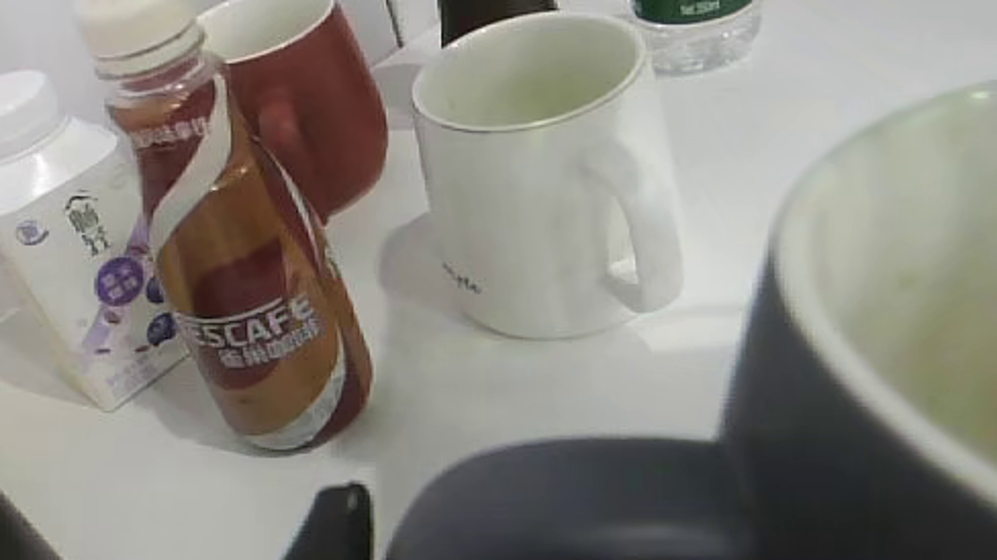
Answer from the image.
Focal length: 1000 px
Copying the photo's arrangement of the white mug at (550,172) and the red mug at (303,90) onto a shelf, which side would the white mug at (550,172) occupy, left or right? right
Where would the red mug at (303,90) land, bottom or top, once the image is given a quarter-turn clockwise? top
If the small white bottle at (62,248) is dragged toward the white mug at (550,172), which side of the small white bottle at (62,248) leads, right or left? right
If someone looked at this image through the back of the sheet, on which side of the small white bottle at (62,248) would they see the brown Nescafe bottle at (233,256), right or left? left
